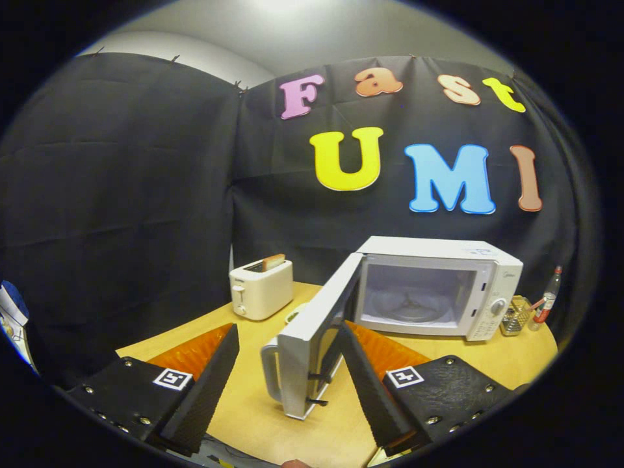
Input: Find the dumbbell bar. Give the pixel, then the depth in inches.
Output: not in view
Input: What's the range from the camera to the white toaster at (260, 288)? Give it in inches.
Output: around 21.1in
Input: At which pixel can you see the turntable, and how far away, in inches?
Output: (411, 311), 19.9in
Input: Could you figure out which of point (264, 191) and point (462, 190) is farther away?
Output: point (264, 191)
